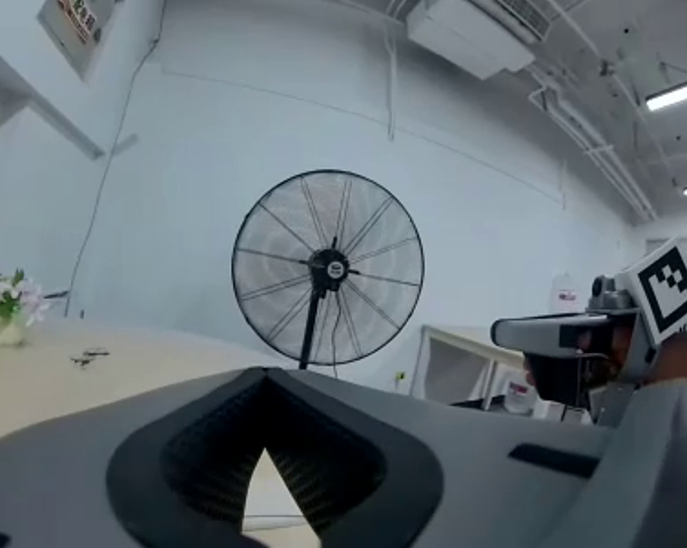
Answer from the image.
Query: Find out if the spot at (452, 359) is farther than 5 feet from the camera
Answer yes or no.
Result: yes
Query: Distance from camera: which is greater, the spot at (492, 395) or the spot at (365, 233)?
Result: the spot at (492, 395)
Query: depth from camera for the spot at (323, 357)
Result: 4.0 feet
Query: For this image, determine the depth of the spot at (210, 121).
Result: 4.6 feet
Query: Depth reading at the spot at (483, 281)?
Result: 8.0 feet
